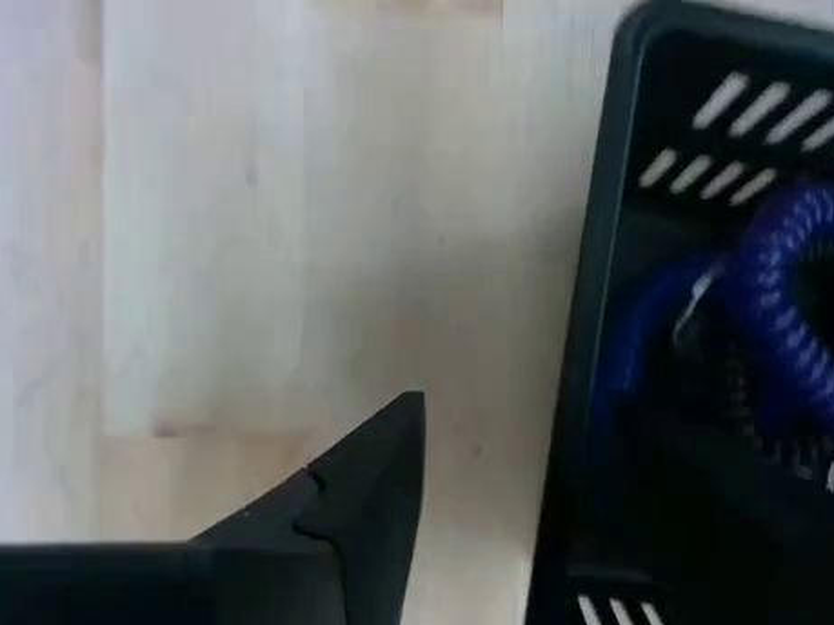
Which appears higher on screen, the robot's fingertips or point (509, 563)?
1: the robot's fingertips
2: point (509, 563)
1
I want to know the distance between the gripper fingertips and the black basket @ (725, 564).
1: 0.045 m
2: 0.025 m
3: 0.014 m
1
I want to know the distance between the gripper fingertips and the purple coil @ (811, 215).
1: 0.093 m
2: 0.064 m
2
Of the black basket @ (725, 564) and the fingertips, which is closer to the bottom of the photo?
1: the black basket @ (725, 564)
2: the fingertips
1
